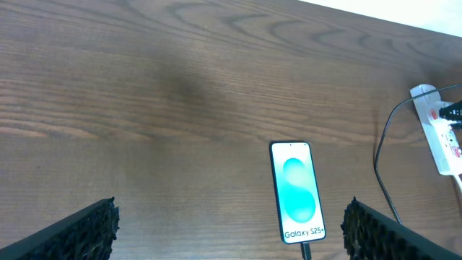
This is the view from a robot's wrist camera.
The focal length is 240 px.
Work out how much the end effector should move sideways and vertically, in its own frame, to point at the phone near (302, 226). Move the gripper 10.7 centimeters to the right and 21.9 centimeters down.
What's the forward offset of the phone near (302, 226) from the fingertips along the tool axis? I'd say 18.8 centimeters.
